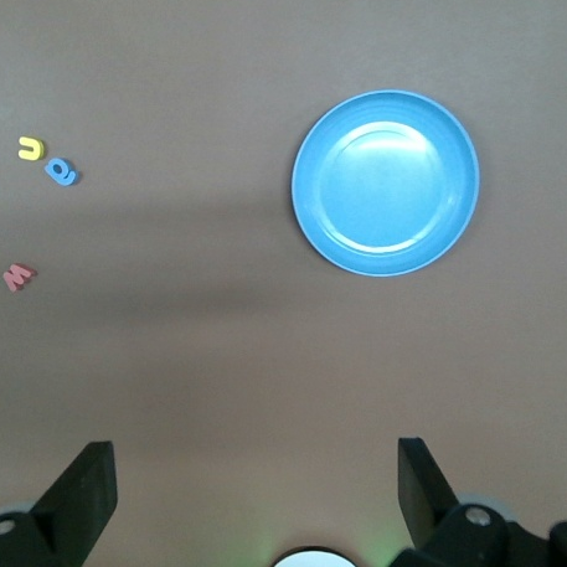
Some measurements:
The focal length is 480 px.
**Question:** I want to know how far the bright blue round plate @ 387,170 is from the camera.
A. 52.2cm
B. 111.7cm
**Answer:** A. 52.2cm

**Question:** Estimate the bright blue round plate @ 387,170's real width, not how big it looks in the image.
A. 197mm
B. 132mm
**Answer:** A. 197mm

